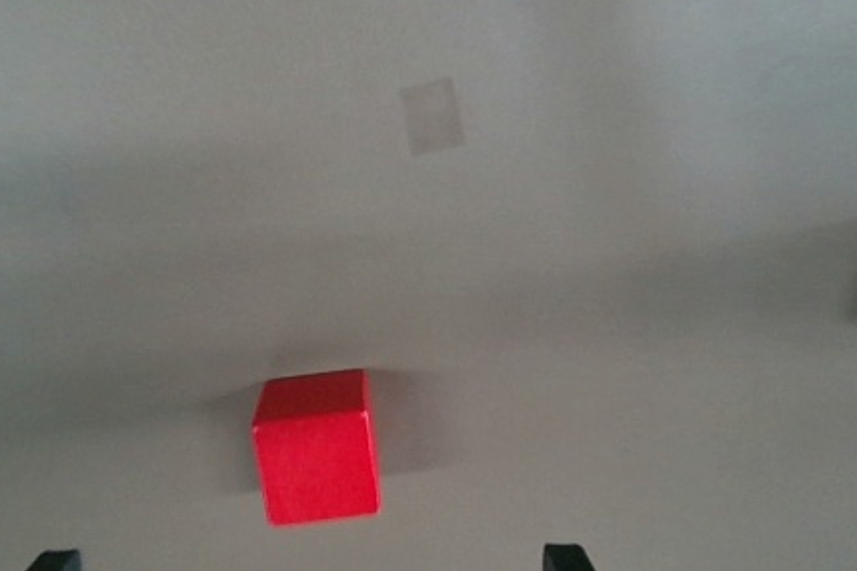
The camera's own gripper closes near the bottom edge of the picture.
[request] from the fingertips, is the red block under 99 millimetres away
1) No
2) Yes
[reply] 1
